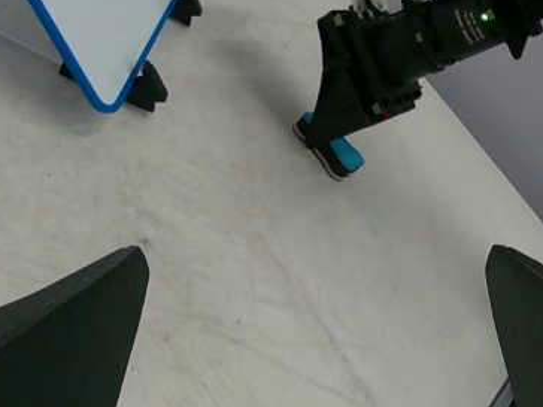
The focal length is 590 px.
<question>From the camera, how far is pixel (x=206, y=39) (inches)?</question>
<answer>22.2 inches</answer>
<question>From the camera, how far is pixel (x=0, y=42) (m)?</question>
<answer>0.411 meters</answer>
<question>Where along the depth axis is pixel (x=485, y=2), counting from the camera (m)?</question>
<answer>0.408 meters</answer>
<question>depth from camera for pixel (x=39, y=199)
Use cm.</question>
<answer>35.6 centimeters</answer>
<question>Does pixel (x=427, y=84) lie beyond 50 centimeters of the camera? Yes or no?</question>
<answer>Yes</answer>
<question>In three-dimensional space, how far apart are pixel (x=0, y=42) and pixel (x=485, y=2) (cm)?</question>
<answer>34.1 centimeters</answer>
